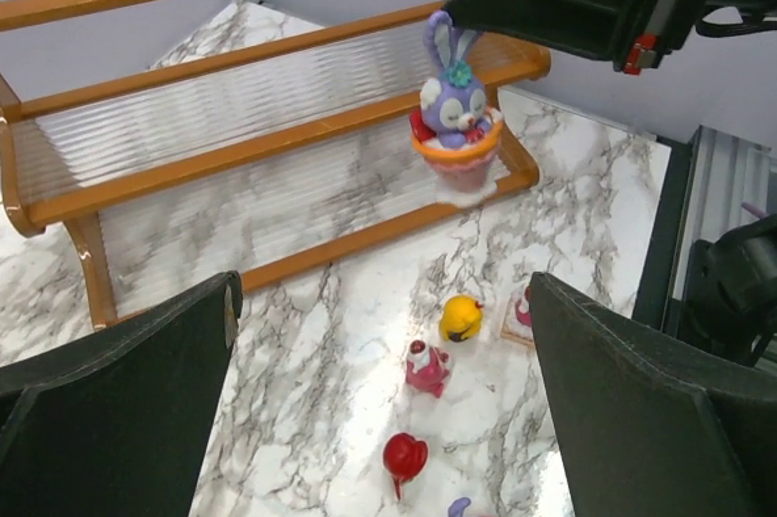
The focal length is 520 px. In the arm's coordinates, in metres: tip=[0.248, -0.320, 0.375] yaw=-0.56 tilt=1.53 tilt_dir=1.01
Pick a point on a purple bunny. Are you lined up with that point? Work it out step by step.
Purple bunny: pixel (452, 99)
Spot straight below the gripper: (382, 501)
Offset right in the image ≈ 0.032 m
Offset up in the image ≈ 0.133 m
Image right, in the arm's axes = (cos(yaw), sin(yaw)) = (cos(-0.56), sin(-0.56)) = (0.847, -0.531)
Image up, in the arm's axes = (-sin(yaw), cos(yaw)) = (0.531, 0.847)
Move = offset right · image right + offset up · image up = 0.032 · (0.847, -0.531) + 0.133 · (0.531, 0.847) = (0.098, 0.096) m
Target = tip + move = (0.248, -0.320) + (0.098, 0.096) = (0.346, -0.224) m
Distance to move = √(0.098² + 0.096²) = 0.137 m
Lined up (within 0.02 m)? 0.137 ≥ 0.02, so no
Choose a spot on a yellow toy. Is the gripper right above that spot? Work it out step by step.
Yellow toy: pixel (461, 319)
Spot straight below the gripper: (382, 501)
Offset right in the image ≈ 0.069 m
Offset up in the image ≈ 0.142 m
Image right, in the arm's axes = (cos(yaw), sin(yaw)) = (cos(-0.56), sin(-0.56)) = (0.847, -0.531)
Image up, in the arm's axes = (-sin(yaw), cos(yaw)) = (0.531, 0.847)
Move = offset right · image right + offset up · image up = 0.069 · (0.847, -0.531) + 0.142 · (0.531, 0.847) = (0.134, 0.084) m
Target = tip + move = (0.248, -0.320) + (0.134, 0.084) = (0.382, -0.236) m
Distance to move = √(0.134² + 0.084²) = 0.158 m
Lined up (within 0.02 m)? 0.158 ≥ 0.02, so no
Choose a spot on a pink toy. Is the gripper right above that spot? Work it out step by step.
Pink toy: pixel (429, 364)
Spot straight below the gripper: (382, 501)
Offset right in the image ≈ 0.038 m
Offset up in the image ≈ 0.097 m
Image right, in the arm's axes = (cos(yaw), sin(yaw)) = (cos(-0.56), sin(-0.56)) = (0.847, -0.531)
Image up, in the arm's axes = (-sin(yaw), cos(yaw)) = (0.531, 0.847)
Move = offset right · image right + offset up · image up = 0.038 · (0.847, -0.531) + 0.097 · (0.531, 0.847) = (0.084, 0.062) m
Target = tip + move = (0.248, -0.320) + (0.084, 0.062) = (0.332, -0.258) m
Distance to move = √(0.084² + 0.062²) = 0.104 m
Lined up (within 0.02 m)? 0.104 ≥ 0.02, so no
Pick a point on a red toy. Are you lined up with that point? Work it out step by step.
Red toy: pixel (406, 453)
Spot straight below the gripper: (382, 501)
Offset right in the image ≈ 0.019 m
Offset up in the image ≈ 0.027 m
Image right, in the arm's axes = (cos(yaw), sin(yaw)) = (cos(-0.56), sin(-0.56)) = (0.847, -0.531)
Image up, in the arm's axes = (-sin(yaw), cos(yaw)) = (0.531, 0.847)
Move = offset right · image right + offset up · image up = 0.019 · (0.847, -0.531) + 0.027 · (0.531, 0.847) = (0.030, 0.013) m
Target = tip + move = (0.248, -0.320) + (0.030, 0.013) = (0.278, -0.307) m
Distance to move = √(0.030² + 0.013²) = 0.033 m
Lined up (within 0.02 m)? 0.033 ≥ 0.02, so no
